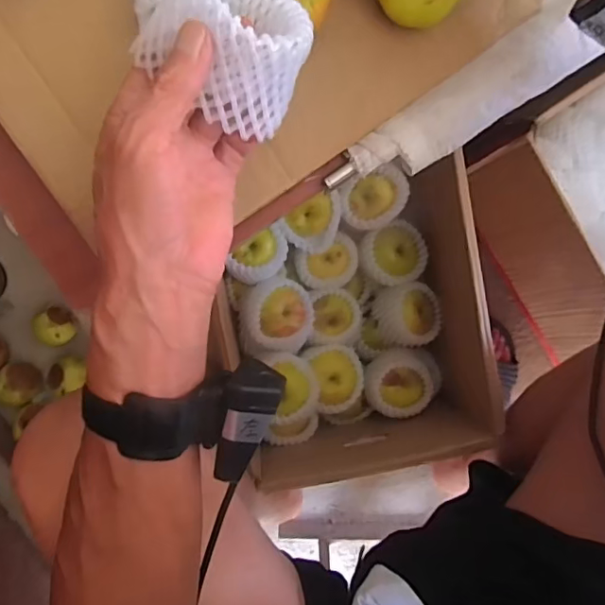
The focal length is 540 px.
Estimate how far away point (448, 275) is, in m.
0.552
